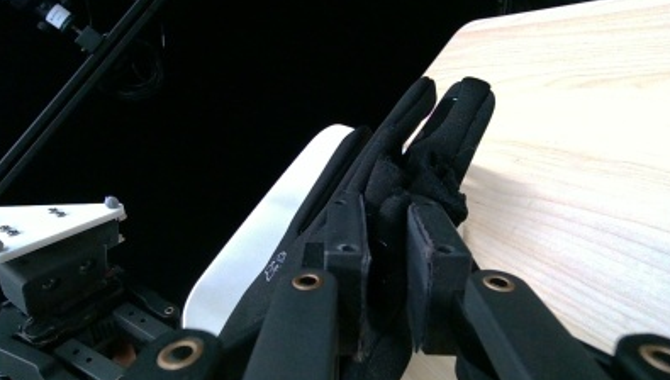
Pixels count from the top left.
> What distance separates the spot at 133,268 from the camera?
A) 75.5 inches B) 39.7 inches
B)
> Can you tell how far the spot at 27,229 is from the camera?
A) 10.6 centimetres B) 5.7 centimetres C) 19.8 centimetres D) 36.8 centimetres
C)
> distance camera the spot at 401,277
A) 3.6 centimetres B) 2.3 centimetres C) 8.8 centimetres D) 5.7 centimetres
C)
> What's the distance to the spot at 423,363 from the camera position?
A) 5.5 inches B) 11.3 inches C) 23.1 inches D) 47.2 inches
B)
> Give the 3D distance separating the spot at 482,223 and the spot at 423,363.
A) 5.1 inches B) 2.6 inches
A)
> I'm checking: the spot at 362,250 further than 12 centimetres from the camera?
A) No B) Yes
A)
